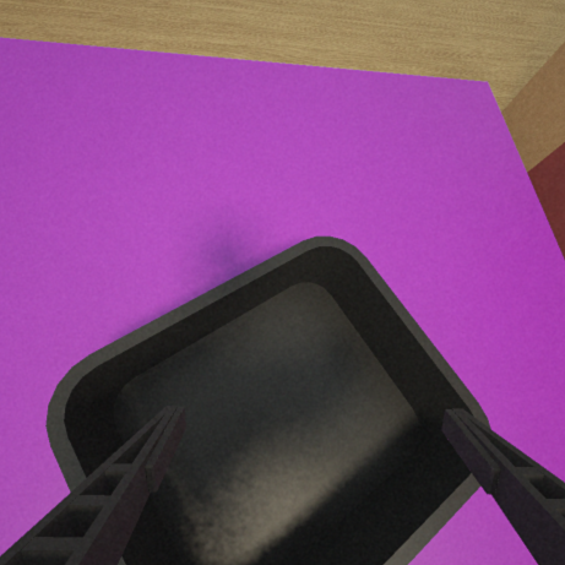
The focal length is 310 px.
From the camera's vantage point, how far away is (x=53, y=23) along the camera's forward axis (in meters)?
1.569

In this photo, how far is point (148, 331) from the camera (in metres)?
0.154

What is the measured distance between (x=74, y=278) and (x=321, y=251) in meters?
0.174

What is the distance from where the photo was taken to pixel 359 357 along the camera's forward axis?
8.81 inches

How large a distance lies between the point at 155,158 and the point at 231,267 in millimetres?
119

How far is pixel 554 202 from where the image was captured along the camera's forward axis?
0.514m

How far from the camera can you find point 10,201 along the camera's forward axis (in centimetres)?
23.5

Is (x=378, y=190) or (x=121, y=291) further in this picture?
(x=378, y=190)

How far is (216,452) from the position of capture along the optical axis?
188 millimetres

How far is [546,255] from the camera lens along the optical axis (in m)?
0.289

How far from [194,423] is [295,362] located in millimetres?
77

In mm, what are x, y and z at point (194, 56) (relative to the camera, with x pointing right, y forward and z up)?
(-89, 320, 224)

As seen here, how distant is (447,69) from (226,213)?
229.3 cm

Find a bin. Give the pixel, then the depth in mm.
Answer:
[273, 449], 193 mm

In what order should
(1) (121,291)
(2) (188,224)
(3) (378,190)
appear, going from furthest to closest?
(3) (378,190), (2) (188,224), (1) (121,291)

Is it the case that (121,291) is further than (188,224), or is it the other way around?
(188,224)

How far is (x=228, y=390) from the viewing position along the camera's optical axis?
0.666 ft

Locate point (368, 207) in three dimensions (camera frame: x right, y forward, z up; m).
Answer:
(0.077, 0.280, 0.067)
